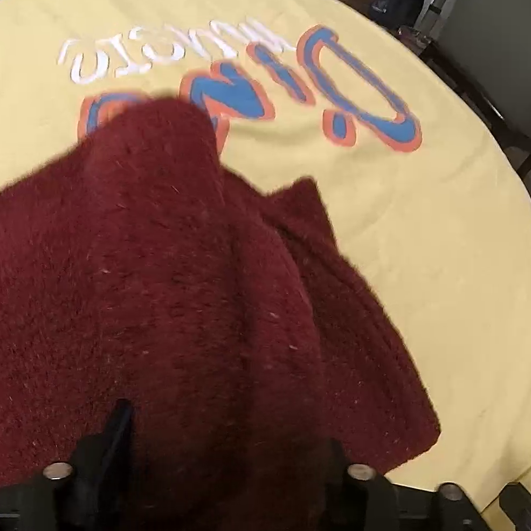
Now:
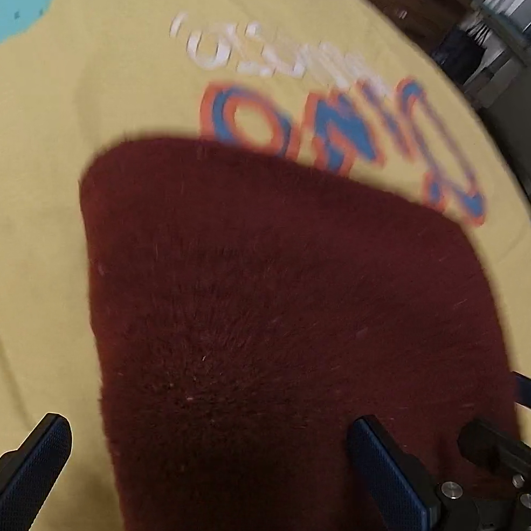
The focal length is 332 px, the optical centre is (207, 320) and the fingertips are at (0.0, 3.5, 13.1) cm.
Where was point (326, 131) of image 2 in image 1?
[204, 101]
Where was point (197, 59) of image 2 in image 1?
[78, 78]
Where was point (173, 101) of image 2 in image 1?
[53, 127]
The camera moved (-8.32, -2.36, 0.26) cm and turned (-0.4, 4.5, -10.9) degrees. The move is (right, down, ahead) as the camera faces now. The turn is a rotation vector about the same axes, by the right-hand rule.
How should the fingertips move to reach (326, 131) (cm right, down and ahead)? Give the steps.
Match in image 1: (204, 101)
Lens distortion: too large to triangulate
Depth by eye ≈ 22.0 cm
Right of the camera ≈ 9.5 cm
Down from the camera ≈ -15.1 cm
Offset = (right, down, depth) - fingertips = (9.5, -15.1, 22.0) - (0.0, 3.5, 13.1) = (9.5, -18.6, 8.9) cm
Between the fingers? no
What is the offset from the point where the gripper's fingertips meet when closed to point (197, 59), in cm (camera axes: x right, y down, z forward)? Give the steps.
Match in image 1: (78, 78)
Lens distortion: too large to triangulate
Depth by eye ≈ 21.5 cm
Right of the camera ≈ -0.9 cm
Down from the camera ≈ -22.0 cm
Offset = (right, down, depth) - fingertips = (-0.9, -22.0, 21.5) - (0.0, 3.5, 13.1) = (-0.9, -25.5, 8.4) cm
Between the fingers? no
